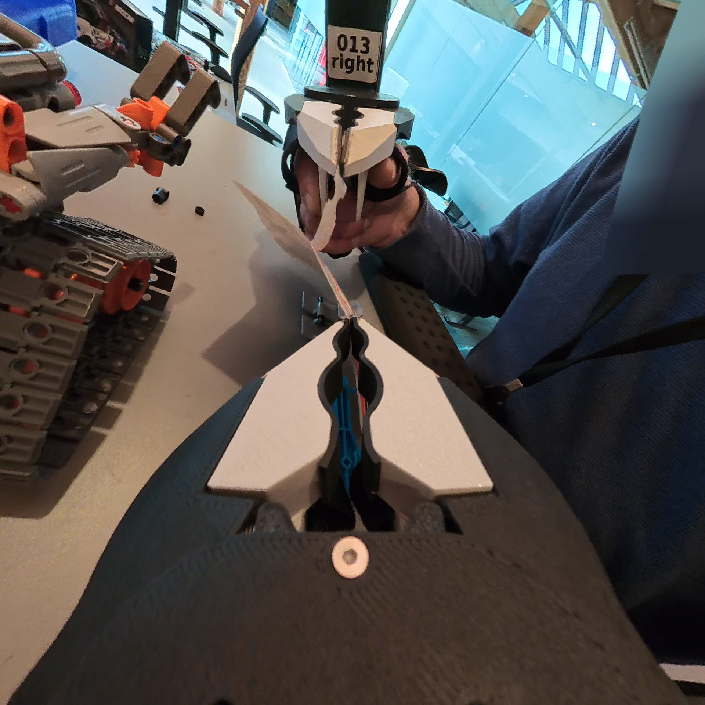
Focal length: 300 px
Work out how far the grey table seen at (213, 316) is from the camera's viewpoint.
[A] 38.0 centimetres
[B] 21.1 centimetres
B
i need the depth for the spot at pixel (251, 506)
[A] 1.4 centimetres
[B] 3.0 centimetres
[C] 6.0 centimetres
C
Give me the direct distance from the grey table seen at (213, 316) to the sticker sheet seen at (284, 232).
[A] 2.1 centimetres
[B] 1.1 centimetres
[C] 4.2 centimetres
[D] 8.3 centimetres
D
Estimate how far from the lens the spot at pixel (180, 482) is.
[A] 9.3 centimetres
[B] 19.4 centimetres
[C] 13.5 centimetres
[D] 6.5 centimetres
D
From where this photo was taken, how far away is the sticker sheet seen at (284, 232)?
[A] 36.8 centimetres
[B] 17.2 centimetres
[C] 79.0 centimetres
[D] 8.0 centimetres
B
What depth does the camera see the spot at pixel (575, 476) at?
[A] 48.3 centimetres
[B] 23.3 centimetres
B
